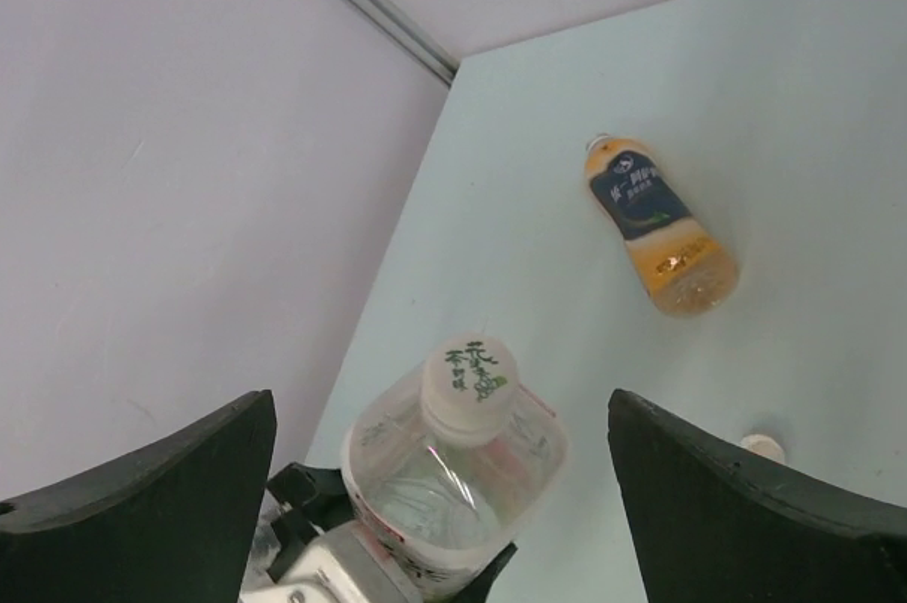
If this photo were printed on thin paper, held up to a light and viewed from the back, on which side would the bottle at (688, 275) be: left or right?

left

Sweeping your gaze up the frame from its lower edge, which would you notice first, the bottle at (688, 275) or the white cap at (469, 376)?

the white cap

Working right-to-left across the frame, which of the bottle at (688, 275) and the white cap at (469, 376) gets handled last, the white cap at (469, 376) or the bottle at (688, 275)?

the white cap

